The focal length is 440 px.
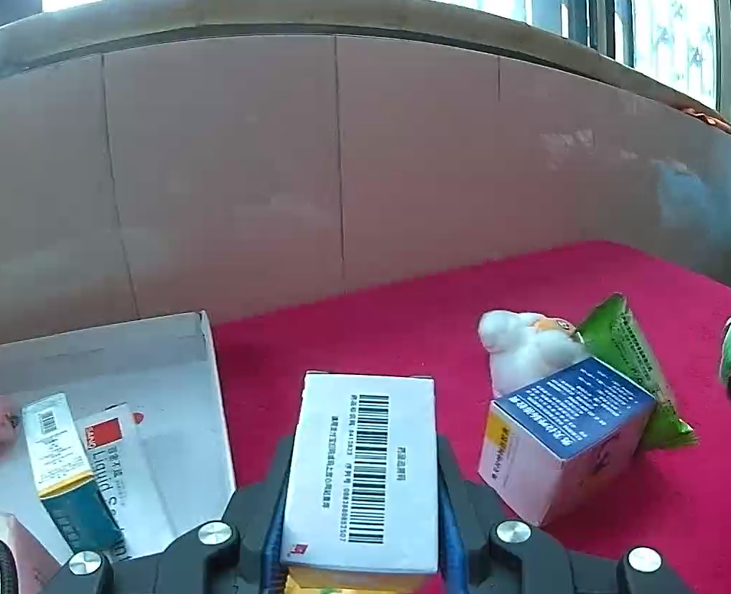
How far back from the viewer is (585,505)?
186 millimetres

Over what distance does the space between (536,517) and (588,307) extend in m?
0.275

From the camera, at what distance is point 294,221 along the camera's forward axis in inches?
15.07

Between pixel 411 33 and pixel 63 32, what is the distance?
1.120 feet

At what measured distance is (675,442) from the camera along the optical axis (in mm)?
184

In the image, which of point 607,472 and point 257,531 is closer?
point 257,531

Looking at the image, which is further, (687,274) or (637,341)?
(687,274)

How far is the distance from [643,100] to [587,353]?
0.593 metres

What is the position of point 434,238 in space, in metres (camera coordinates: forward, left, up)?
(0.461, -0.072, 0.062)

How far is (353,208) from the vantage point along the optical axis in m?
0.406

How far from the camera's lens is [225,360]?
32.5 cm

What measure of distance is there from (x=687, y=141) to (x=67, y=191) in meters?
0.990

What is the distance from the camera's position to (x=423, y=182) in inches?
17.01

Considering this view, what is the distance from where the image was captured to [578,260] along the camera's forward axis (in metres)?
0.514

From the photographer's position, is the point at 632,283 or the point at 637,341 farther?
the point at 632,283

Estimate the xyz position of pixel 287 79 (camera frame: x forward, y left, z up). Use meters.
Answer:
(0.336, 0.064, 0.184)

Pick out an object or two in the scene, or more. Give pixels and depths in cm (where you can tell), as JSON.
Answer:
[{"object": "red square", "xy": [105, 434], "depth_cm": 19.5}, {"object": "tray", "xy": [217, 416]}]

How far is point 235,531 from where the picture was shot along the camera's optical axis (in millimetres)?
73
